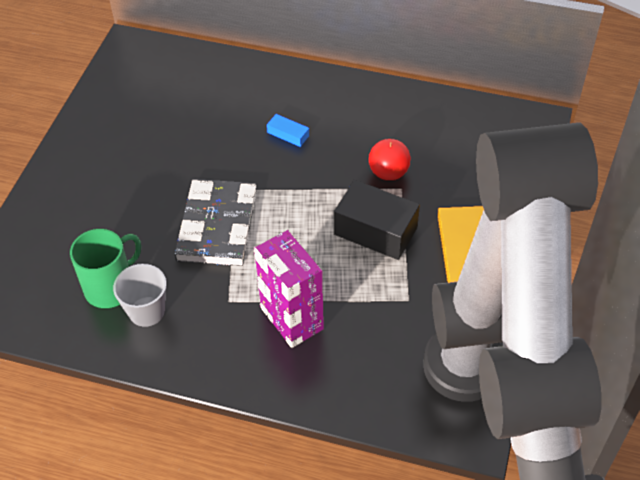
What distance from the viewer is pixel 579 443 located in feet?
3.569

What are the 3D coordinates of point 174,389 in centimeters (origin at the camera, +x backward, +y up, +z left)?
(-160.2, -24.3, 23.6)

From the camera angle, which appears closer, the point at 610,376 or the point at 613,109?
the point at 610,376

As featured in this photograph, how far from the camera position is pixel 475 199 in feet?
6.018

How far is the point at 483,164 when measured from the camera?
110.3cm

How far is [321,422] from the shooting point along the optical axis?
156.3 cm

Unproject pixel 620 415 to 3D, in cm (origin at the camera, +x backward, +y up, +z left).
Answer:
(-124.8, -22.2, -38.0)

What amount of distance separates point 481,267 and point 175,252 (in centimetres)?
66.0

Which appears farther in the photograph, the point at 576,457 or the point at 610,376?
the point at 610,376

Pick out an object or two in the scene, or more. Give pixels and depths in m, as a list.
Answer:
- box (376, 219): 1.719 m
- block (288, 130): 1.918 m

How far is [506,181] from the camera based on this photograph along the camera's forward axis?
104.4 cm

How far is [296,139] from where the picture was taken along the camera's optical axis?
1.911m

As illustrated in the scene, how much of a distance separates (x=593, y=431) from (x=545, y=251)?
1.663ft

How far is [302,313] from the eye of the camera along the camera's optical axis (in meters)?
1.586

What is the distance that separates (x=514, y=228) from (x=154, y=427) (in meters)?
1.580

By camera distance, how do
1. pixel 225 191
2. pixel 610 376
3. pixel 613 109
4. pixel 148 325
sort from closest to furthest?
pixel 610 376, pixel 148 325, pixel 225 191, pixel 613 109

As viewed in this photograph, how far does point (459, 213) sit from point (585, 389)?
77.0 centimetres

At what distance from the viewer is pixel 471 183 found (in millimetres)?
1858
